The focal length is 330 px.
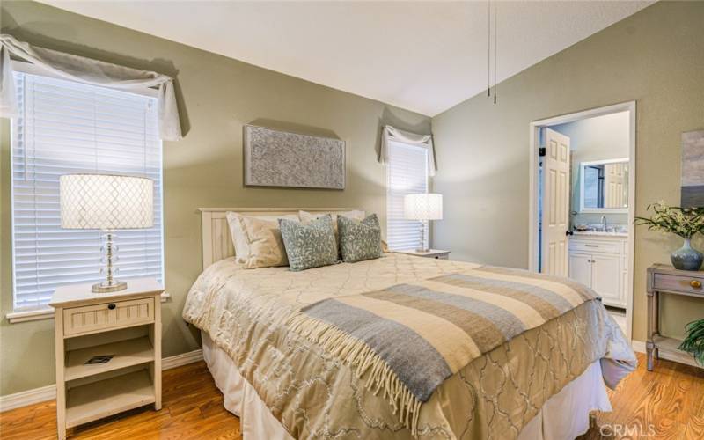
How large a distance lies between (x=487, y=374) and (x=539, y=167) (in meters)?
3.09

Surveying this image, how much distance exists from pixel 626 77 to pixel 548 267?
1.88m

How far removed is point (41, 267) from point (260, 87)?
2.03m

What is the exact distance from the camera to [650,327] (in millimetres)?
2576

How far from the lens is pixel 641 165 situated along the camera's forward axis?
2766 millimetres

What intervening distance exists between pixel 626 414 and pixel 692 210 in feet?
5.46

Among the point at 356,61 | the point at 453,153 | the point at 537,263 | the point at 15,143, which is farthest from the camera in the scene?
the point at 453,153

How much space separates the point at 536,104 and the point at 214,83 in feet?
10.2

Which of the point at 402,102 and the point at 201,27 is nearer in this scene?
the point at 201,27

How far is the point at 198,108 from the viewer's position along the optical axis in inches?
102

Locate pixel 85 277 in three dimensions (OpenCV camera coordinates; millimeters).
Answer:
(-1763, 382, 2188)

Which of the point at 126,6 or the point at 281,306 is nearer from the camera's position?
the point at 281,306

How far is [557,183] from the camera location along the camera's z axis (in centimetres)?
368

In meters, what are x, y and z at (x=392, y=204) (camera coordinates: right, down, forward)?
(0.48, -0.19, 3.98)

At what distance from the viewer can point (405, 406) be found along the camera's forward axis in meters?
0.90

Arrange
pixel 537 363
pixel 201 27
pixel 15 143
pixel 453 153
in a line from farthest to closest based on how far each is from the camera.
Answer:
pixel 453 153
pixel 201 27
pixel 15 143
pixel 537 363

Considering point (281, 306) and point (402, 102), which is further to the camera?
point (402, 102)

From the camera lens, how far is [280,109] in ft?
9.91

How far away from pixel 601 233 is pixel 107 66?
16.4ft

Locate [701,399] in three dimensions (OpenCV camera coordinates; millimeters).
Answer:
(2192, 1128, 2070)

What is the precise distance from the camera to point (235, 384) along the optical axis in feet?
6.08

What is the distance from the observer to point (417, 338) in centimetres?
102

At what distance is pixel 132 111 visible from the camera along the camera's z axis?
92.0 inches
